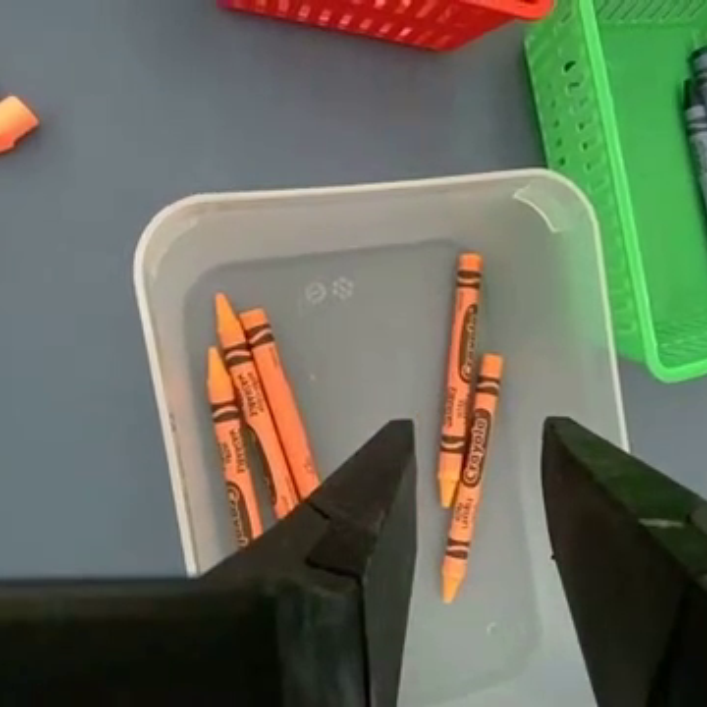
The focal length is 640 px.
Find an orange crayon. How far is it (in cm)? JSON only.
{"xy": [491, 362], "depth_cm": 23.6}
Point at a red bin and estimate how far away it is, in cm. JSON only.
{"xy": [440, 30], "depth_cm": 21.5}
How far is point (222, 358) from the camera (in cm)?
21.0
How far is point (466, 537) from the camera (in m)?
0.231
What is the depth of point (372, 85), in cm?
23.4
